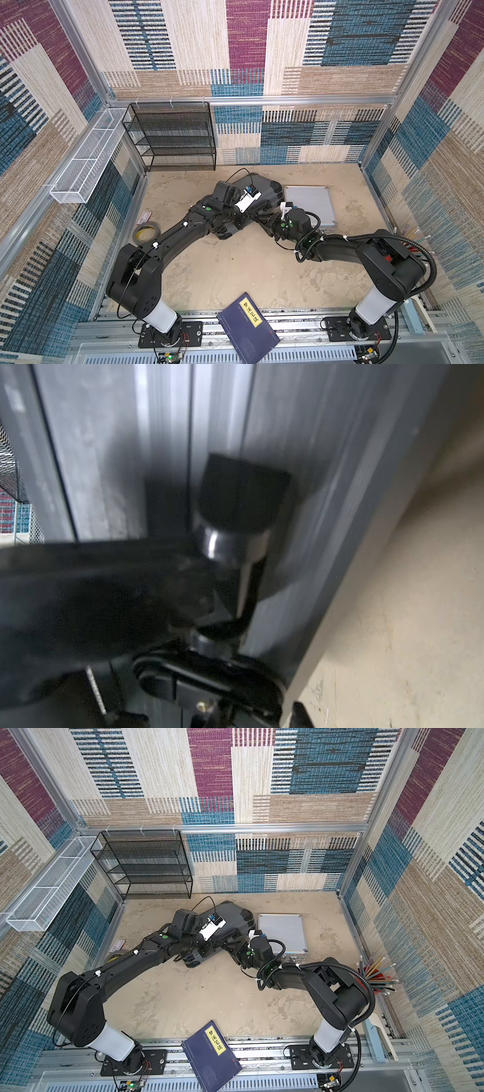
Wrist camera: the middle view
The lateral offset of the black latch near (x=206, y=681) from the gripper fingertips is 1.7 cm left.
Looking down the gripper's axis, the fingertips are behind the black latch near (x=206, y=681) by 0.5 cm.
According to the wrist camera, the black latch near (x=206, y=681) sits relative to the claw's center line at 0.8 cm up.
